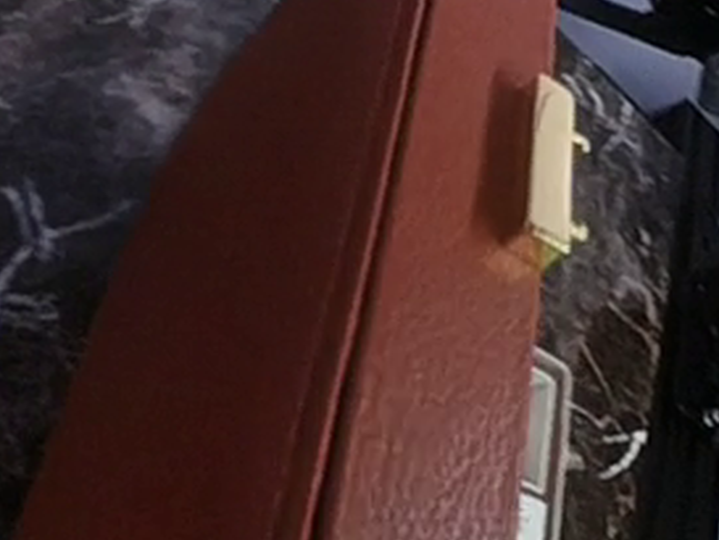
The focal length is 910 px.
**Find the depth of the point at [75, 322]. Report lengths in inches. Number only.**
13

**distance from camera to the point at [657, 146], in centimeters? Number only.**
65

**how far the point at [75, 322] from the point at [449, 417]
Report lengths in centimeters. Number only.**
25

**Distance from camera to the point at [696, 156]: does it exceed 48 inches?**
no

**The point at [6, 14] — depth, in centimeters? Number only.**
36

